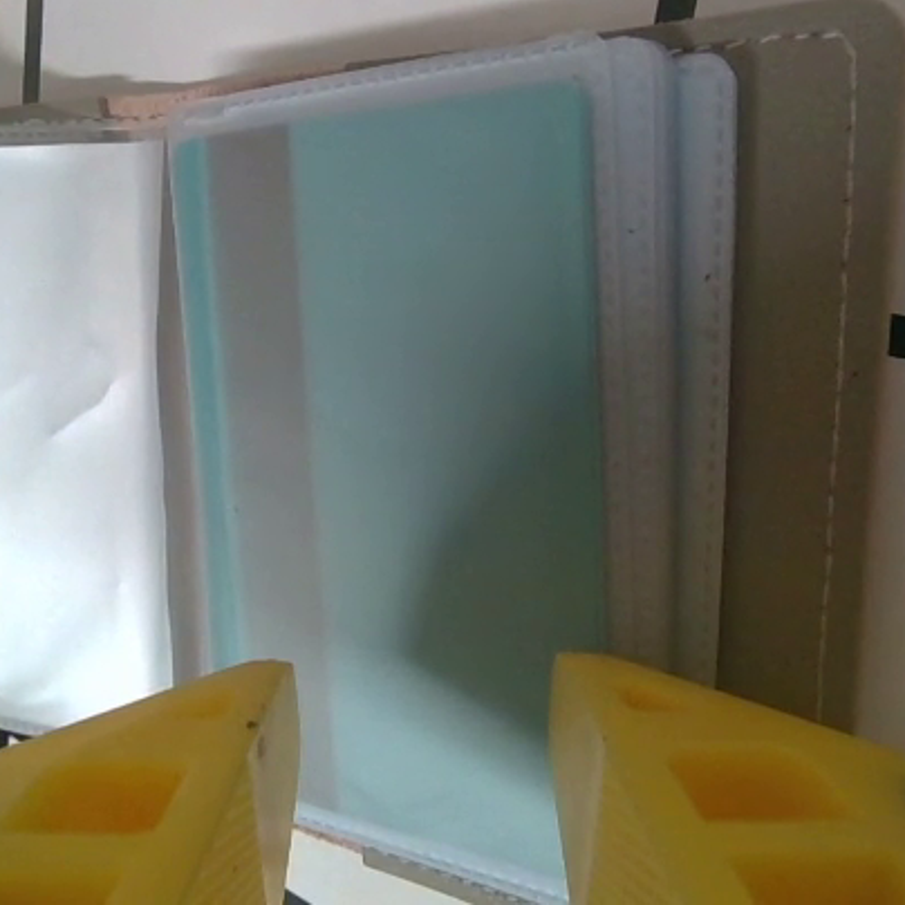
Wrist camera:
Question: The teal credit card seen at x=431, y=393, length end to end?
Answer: 8.9 centimeters or so.

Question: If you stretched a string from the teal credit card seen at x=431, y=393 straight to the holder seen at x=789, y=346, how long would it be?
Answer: Straight line: 3.7 centimeters.

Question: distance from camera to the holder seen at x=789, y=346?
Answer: Approximately 8.7 centimeters.

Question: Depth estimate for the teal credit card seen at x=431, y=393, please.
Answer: That's 9.8 centimeters.

